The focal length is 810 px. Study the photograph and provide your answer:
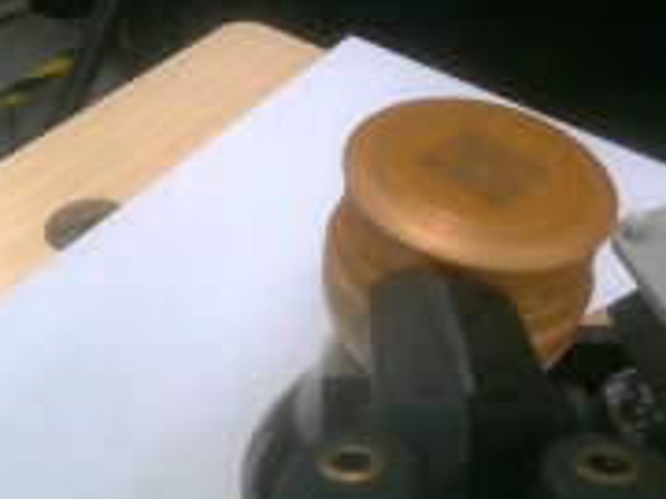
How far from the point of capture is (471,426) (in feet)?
0.256

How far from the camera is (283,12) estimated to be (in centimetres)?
139.9

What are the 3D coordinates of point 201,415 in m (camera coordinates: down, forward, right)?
(0.076, 0.363, -0.059)

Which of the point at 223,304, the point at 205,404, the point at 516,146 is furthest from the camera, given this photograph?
the point at 223,304

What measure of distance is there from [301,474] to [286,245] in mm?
378

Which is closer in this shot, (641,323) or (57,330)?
(641,323)

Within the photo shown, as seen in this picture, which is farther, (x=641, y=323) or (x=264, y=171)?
(x=264, y=171)

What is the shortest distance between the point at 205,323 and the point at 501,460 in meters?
0.333

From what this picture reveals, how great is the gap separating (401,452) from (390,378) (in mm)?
12

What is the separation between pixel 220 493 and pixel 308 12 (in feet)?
3.772

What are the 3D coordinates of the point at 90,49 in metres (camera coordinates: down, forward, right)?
(-0.342, 1.405, -0.415)

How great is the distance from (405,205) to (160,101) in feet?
1.581

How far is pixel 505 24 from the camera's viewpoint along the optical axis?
1186 mm

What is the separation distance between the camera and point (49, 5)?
5.699ft

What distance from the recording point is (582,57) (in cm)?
115.3

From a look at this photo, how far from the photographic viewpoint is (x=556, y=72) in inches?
46.83

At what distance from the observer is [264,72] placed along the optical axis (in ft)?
1.982

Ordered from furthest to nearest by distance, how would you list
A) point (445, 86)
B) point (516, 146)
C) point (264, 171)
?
point (445, 86) → point (264, 171) → point (516, 146)

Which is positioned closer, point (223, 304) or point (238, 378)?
point (238, 378)

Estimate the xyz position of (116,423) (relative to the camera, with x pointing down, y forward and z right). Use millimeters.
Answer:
(77, 356, -96)

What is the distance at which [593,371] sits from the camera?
0.208m

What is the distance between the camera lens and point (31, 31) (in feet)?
6.158
